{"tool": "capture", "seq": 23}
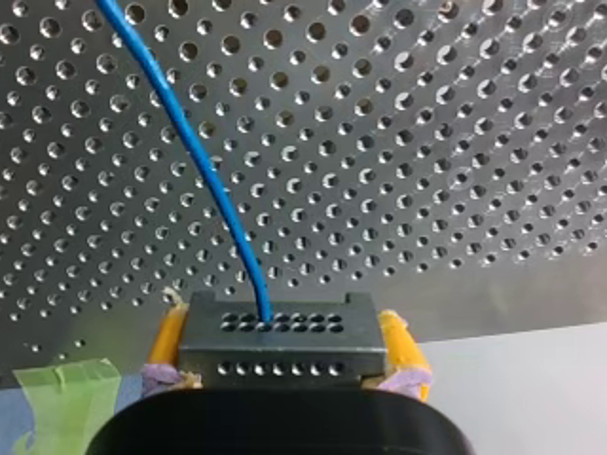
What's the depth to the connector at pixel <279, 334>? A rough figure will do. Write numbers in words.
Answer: One hundred fourteen millimetres
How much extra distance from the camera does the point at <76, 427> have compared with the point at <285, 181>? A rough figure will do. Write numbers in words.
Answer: Eighty-five millimetres
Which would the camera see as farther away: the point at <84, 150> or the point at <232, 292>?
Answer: The point at <232, 292>
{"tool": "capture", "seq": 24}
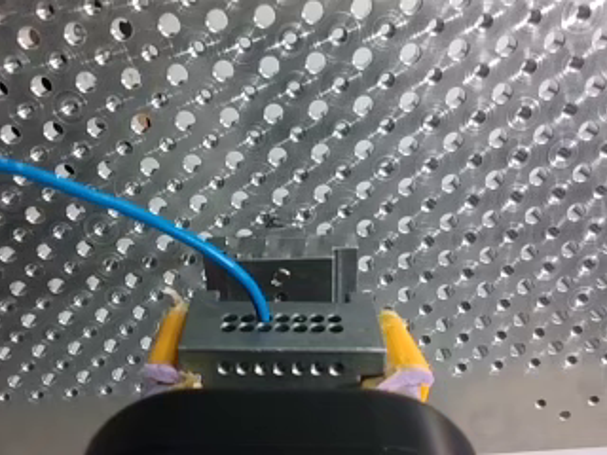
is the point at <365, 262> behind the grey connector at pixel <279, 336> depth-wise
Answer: Yes
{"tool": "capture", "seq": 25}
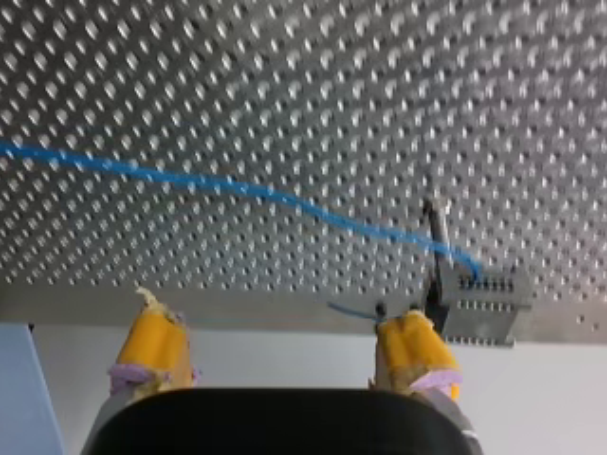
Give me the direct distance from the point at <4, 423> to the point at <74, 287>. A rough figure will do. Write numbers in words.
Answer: Three hundred thirty-seven millimetres
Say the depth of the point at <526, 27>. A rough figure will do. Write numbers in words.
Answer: Three hundred thirty-one millimetres
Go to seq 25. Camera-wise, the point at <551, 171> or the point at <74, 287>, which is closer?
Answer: The point at <551, 171>
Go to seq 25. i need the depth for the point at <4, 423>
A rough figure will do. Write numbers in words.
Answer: Seven hundred twenty millimetres
